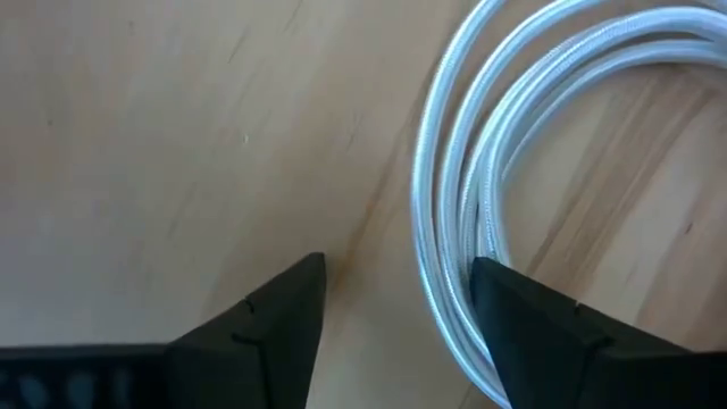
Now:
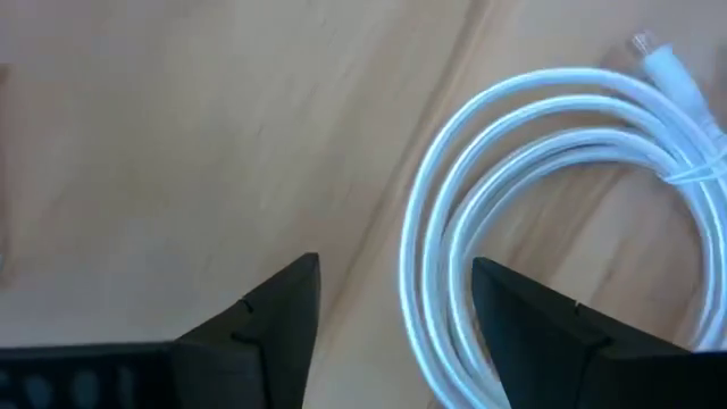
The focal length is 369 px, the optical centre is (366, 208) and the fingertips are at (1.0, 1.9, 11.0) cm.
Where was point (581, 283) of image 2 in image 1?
[650, 241]
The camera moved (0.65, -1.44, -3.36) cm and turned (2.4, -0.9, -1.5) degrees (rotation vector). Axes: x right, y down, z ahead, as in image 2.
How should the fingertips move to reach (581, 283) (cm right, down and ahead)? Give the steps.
Same point in image 1: (650, 241)
Lens distortion: small
Corrected for the turn = (650, 241) rotated by (-2.4, 0.9, 1.5) degrees = (660, 265)
Parallax in x = 660 - 581 = 79 px
Pixels from centre = 660 - 366 = 294 px
Depth = (focal length * move right - pixels from centre * move ahead) / parallax = (369 * 0.65 - 294 * (-3.36)) / 79 = (239.85 - (-987.84)) / 79 = 1227.69 / 79 = 15.5 cm
Right of the camera = (x - centre x) * depth / focal length = (581 - 366) * 15.5 / 369 = 9.0 cm
Down from the camera = (y - centre y) * depth / focal length = (283 - 208) * 15.5 / 369 = 3.2 cm
Offset = (right, down, depth) - fingertips = (9.0, 3.2, 15.5) - (1.0, 1.9, 11.0) = (8.0, 1.3, 4.5) cm
Between the fingers? no
